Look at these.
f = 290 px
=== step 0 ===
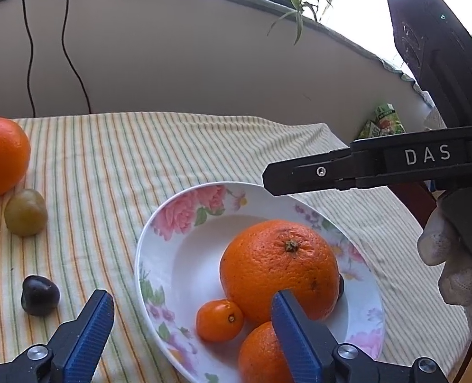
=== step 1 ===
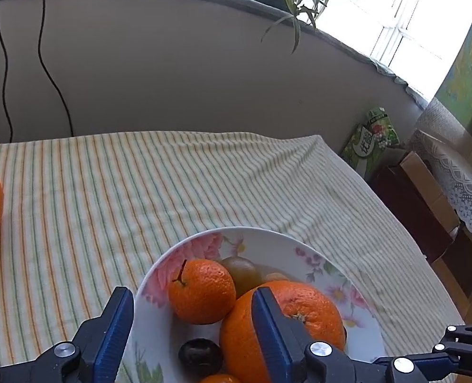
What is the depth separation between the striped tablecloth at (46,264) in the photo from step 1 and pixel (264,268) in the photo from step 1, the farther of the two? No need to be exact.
~49 mm
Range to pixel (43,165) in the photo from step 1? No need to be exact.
~228 mm
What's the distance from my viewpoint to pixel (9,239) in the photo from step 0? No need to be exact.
~154 mm
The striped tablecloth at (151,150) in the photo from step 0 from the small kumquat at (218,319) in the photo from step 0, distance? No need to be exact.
~202 mm
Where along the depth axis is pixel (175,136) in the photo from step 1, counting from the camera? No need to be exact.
~342 mm
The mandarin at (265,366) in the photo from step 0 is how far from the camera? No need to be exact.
~110 mm
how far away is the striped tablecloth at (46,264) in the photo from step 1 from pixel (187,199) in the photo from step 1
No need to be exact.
~139 mm
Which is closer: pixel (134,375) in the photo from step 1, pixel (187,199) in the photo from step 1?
Pixel (134,375) in the photo from step 1
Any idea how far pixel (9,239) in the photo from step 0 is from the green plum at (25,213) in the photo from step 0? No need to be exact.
~27 mm
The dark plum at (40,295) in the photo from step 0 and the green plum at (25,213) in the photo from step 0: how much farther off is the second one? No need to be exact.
~31 mm
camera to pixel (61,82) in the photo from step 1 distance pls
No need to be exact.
~358 mm
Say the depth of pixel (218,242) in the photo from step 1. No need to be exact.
~201 mm
